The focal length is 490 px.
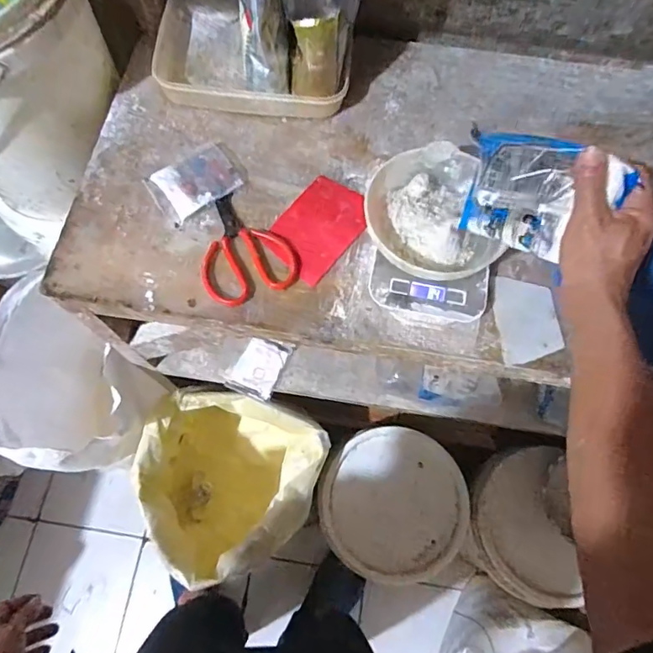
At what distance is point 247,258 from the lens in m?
0.619

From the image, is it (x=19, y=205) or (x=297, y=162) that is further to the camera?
(x=19, y=205)

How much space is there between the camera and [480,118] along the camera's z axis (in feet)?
2.358

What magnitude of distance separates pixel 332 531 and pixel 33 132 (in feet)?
2.914

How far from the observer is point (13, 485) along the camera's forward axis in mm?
1356

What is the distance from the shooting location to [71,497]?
1.372 metres

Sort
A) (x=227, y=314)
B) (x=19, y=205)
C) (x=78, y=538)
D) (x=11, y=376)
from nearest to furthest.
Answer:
(x=227, y=314) < (x=19, y=205) < (x=11, y=376) < (x=78, y=538)

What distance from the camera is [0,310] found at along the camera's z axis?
33.88 inches

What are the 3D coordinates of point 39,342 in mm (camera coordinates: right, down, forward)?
(-566, 31, 953)

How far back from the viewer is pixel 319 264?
619mm

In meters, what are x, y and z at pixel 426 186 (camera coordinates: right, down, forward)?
(0.125, -0.177, 0.610)

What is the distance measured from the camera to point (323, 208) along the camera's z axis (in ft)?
2.138

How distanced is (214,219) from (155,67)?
0.832 feet

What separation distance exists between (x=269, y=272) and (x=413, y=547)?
71.2 centimetres

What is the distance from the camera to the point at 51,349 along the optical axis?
98.4 cm

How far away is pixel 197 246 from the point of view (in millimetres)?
626

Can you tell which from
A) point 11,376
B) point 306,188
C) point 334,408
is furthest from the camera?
point 334,408

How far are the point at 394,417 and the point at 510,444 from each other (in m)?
0.265

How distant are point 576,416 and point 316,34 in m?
0.504

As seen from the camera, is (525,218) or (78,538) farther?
(78,538)

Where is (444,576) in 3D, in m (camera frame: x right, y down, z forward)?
(0.325, 0.685, 1.345)

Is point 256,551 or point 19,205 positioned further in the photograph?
point 256,551

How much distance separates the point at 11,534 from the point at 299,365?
3.386 ft
